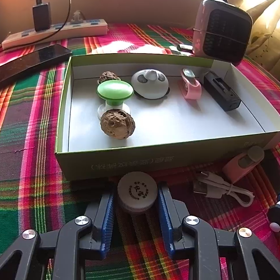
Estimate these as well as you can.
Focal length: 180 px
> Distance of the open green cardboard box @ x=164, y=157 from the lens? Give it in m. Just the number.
0.126
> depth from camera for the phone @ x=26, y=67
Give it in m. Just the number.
0.215
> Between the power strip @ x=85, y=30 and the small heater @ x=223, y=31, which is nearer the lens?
small heater
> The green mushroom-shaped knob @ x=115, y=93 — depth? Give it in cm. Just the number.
15.0
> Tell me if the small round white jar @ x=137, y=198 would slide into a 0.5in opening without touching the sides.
No.
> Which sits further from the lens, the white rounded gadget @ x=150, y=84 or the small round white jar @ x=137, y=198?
white rounded gadget
